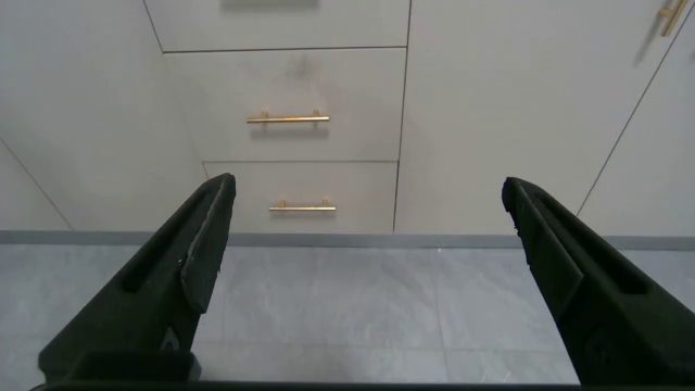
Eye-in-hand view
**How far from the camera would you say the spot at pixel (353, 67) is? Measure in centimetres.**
around 60.7 centimetres

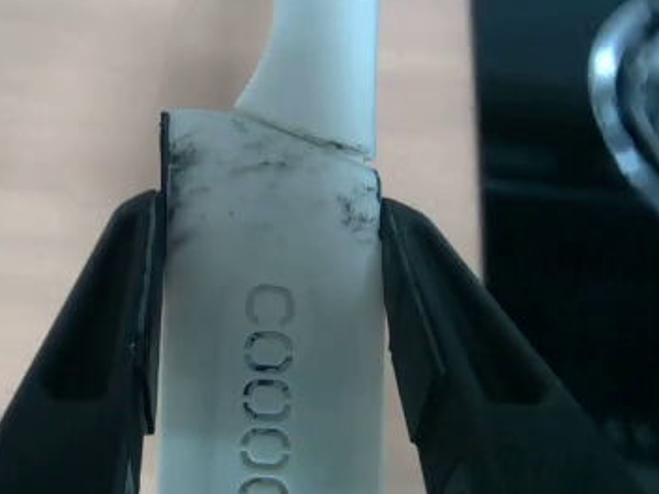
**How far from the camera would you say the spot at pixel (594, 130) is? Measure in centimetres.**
around 39.7 centimetres

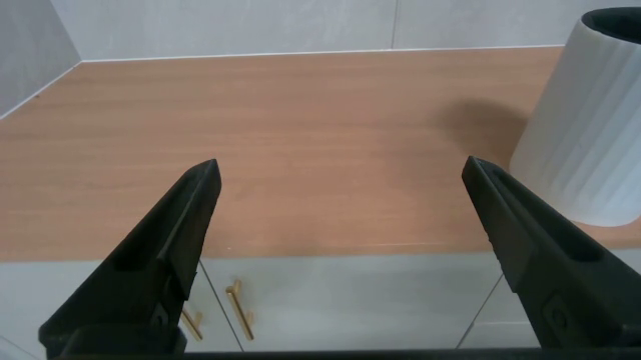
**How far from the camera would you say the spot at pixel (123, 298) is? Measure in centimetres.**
around 6.8 centimetres

